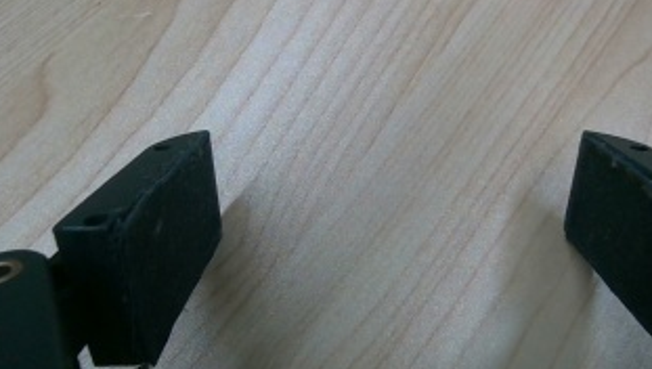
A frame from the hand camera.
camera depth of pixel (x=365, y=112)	11.3 centimetres
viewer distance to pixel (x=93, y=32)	12.8 centimetres
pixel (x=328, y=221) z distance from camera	10.2 centimetres
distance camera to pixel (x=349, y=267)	9.8 centimetres
